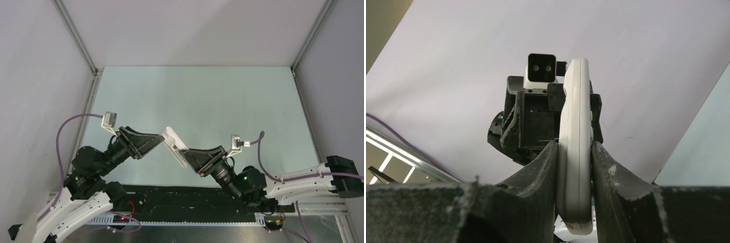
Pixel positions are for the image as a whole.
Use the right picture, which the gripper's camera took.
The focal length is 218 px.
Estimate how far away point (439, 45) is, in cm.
66.6
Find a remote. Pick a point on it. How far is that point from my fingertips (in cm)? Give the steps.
Where the fingertips would meet: at (575, 147), depth: about 14.9 cm
Remote: at (575, 127), depth: about 13.6 cm
Ahead = object depth - fingertip depth = 13.6 - 14.9 = -1.3 cm
Right of the fingertips: about 0.0 cm
Down from the fingertips: about -1.4 cm
Distance = sqrt(ahead^2 + right^2 + down^2) = sqrt((-1.3)^2 + 0.0^2 + (-1.4)^2) = 1.9 cm
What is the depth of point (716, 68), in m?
0.75
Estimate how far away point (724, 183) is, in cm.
44.2
